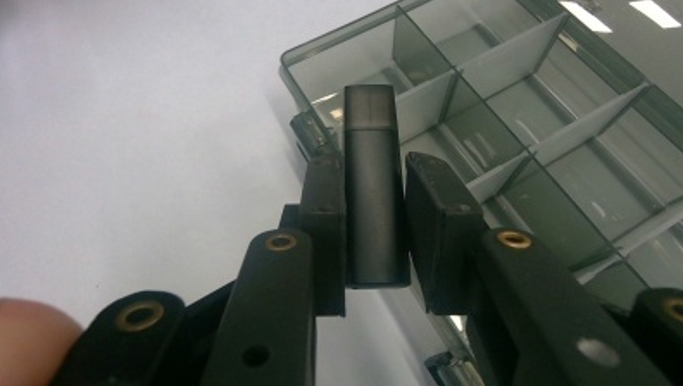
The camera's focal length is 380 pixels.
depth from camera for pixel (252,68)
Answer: Somewhere near 8.8 in.
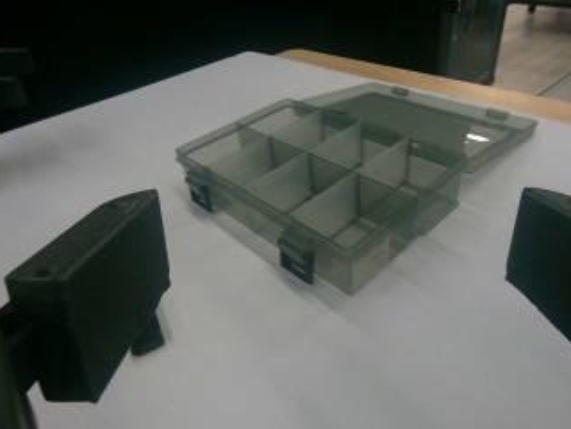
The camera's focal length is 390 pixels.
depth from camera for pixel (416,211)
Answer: Somewhere near 9.6 in.
